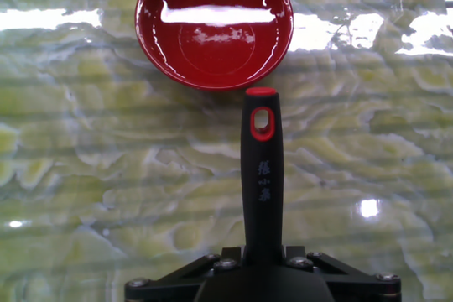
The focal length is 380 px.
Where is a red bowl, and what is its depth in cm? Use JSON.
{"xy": [215, 44], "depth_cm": 43.4}
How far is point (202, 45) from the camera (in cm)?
43.2
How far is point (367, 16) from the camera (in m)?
0.475
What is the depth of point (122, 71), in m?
0.424
